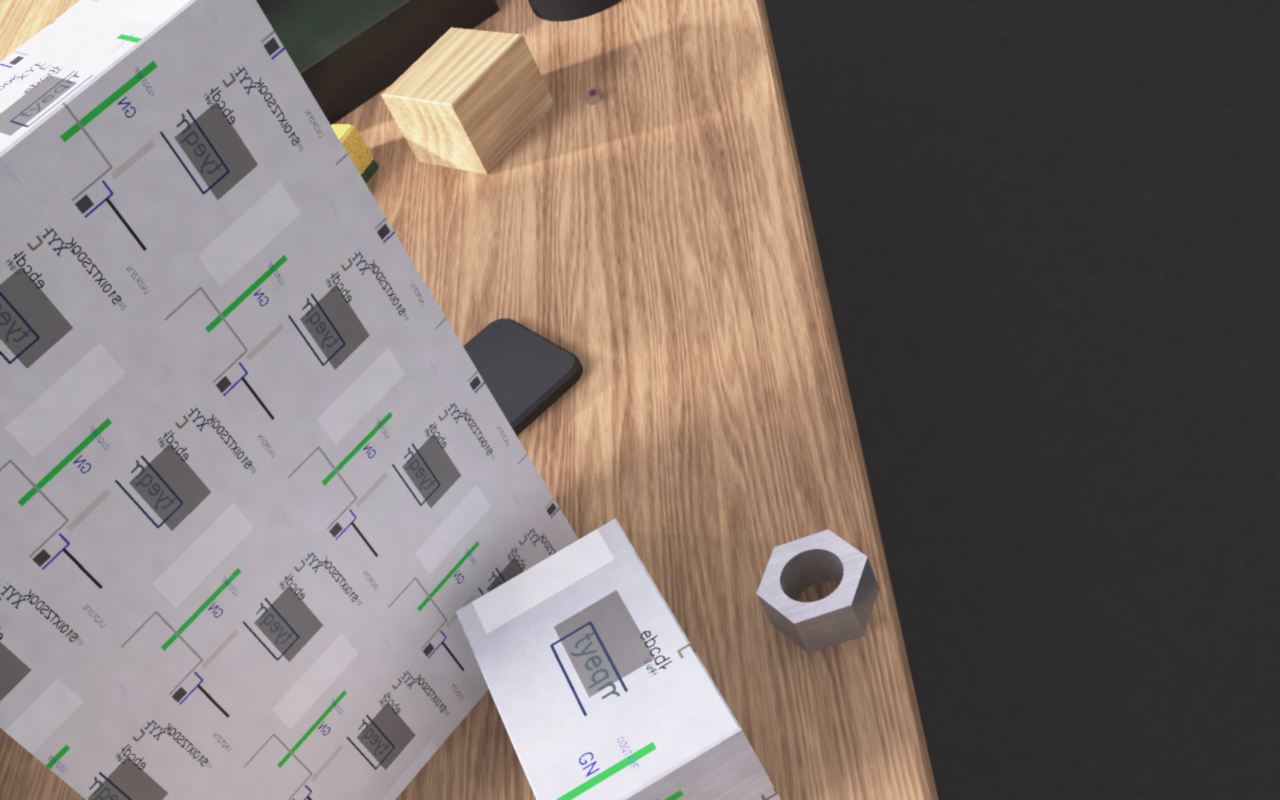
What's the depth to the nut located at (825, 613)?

21.3 inches

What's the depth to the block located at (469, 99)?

33.3 inches

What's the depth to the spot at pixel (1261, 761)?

45.3 inches

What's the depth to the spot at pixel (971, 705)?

50.1 inches

